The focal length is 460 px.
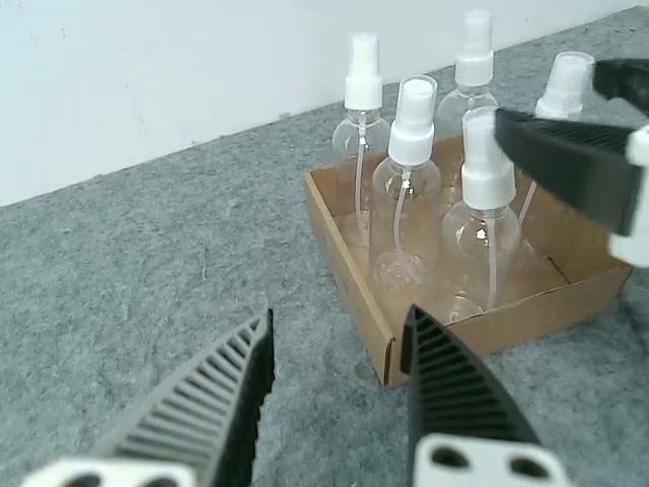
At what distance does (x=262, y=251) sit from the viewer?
0.38 m

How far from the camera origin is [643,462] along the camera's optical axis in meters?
0.26

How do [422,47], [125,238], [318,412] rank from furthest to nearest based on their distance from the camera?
1. [422,47]
2. [125,238]
3. [318,412]

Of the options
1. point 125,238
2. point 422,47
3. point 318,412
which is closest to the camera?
point 318,412

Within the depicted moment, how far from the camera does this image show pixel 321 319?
0.34 m

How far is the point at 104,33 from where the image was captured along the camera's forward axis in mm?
435

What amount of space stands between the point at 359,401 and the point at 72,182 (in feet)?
1.31

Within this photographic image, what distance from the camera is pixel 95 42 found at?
1.430ft

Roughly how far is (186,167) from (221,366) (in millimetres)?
409

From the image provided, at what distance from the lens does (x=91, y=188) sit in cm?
46.7

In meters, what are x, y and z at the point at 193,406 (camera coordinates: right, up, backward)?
(-0.025, -0.031, -0.090)

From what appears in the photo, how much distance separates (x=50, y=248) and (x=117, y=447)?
0.39 m

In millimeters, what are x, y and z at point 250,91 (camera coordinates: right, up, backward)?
(-82, 177, -522)

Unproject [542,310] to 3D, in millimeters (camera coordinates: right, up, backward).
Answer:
(140, -41, -295)

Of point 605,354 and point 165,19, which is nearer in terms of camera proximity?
point 605,354

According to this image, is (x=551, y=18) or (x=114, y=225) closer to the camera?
(x=114, y=225)

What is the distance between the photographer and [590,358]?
0.29m

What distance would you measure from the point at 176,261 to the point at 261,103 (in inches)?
9.44

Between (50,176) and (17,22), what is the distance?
0.494 feet

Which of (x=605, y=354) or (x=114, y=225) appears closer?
(x=605, y=354)

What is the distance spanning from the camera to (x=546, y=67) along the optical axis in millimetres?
562

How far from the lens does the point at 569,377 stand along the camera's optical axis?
0.29 m

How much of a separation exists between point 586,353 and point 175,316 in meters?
0.29
